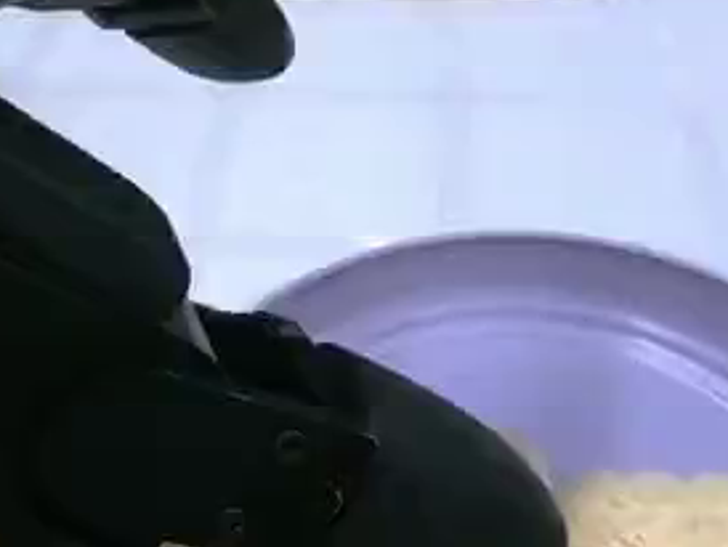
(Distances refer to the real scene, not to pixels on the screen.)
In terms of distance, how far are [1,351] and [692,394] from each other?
0.23 metres

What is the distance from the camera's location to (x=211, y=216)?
36.1cm

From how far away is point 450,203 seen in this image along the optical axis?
14.23 inches

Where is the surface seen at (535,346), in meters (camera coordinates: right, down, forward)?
(0.049, 0.020, 0.302)

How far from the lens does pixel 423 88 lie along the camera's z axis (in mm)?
417

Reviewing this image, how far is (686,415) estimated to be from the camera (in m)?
0.28

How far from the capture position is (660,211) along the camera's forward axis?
1.165ft

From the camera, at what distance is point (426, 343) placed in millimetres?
303

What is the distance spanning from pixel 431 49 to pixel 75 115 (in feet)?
0.49

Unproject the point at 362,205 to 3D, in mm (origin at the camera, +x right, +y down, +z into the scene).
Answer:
(0, -24, 362)

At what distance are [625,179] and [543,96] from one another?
5.9 cm

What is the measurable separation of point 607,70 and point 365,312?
0.18 metres

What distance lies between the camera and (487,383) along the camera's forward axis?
29.4cm

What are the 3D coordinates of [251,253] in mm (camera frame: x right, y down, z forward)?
(-37, -7, 346)

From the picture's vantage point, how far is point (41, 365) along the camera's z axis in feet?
0.30

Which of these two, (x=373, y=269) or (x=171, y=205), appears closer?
(x=373, y=269)

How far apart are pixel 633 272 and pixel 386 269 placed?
0.234ft

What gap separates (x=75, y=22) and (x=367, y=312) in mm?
243

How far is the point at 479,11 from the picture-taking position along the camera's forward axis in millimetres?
465
